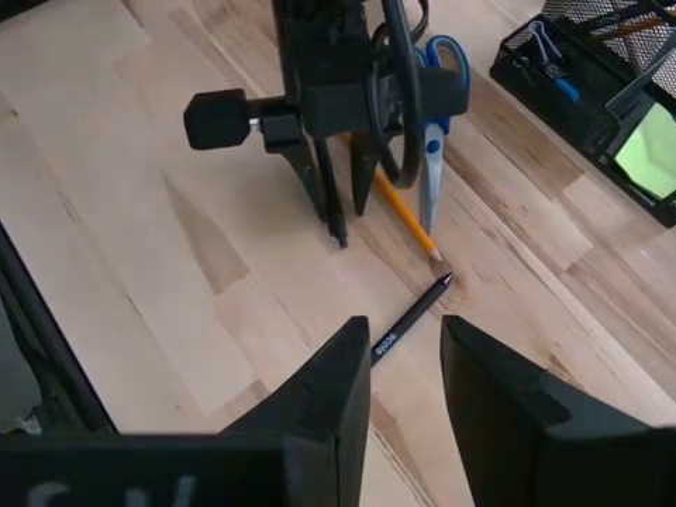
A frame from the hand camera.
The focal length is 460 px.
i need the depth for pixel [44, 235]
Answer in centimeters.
Around 37.1 cm.
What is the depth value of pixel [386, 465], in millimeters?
Around 305 mm.
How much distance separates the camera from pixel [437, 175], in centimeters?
Around 37.4 cm.
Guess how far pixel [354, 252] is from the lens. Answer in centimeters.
Around 35.6 cm.
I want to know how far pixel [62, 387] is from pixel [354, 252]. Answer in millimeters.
Around 226 mm.
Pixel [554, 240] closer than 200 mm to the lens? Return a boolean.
False
